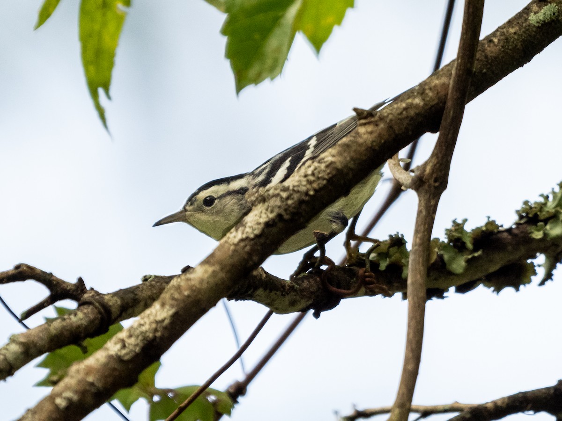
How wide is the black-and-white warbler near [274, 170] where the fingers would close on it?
4.1 cm.
